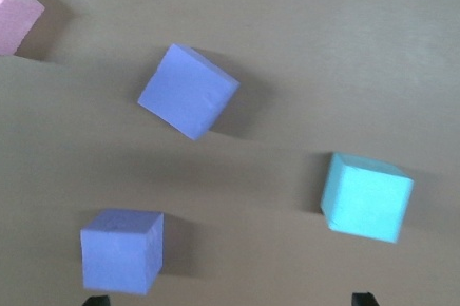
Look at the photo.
Query: If a printed copy of the photo were rotated by 180 degrees once, where would the light blue cube near (x=366, y=195) be, right or left?
A: left
B: right
Result: A: left
Query: Suppose the light blue cube near (x=366, y=195) gets packed so it sits right over the purple block near (x=188, y=91). In the photo, does the light blue cube near (x=366, y=195) move right or left?
A: left
B: right
Result: A: left
